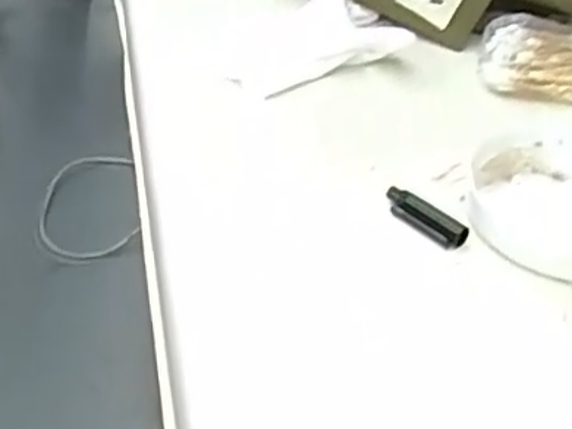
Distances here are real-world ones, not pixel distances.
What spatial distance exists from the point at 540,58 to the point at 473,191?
0.443ft

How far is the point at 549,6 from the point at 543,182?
19.8 cm

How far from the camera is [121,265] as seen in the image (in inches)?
58.96

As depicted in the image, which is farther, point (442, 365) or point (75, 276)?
point (75, 276)

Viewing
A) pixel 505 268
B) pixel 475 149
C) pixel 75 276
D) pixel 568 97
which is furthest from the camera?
pixel 75 276

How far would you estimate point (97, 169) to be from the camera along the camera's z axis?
1.681 meters

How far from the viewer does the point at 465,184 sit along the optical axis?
1.506ft

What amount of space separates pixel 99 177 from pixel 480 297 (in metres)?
1.343

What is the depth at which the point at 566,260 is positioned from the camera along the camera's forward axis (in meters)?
0.414

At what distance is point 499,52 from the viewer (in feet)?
1.778

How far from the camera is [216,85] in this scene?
1.810 ft

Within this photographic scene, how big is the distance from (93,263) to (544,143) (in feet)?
3.766

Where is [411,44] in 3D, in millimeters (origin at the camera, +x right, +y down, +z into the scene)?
(82, -111, 555)

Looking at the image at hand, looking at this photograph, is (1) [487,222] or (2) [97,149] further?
(2) [97,149]

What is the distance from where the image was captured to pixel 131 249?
4.884 ft

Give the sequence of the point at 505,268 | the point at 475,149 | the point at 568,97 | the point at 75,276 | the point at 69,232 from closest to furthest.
the point at 505,268 → the point at 475,149 → the point at 568,97 → the point at 75,276 → the point at 69,232

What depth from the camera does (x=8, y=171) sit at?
1.793 metres

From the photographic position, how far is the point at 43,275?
5.027 feet

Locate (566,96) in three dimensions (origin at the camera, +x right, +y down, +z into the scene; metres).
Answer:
(0.174, -0.073, 0.520)

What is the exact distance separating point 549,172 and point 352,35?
16.2cm

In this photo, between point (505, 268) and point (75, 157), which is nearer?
point (505, 268)

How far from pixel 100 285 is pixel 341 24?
3.508 ft

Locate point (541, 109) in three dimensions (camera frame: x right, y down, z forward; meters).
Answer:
(0.156, -0.064, 0.512)
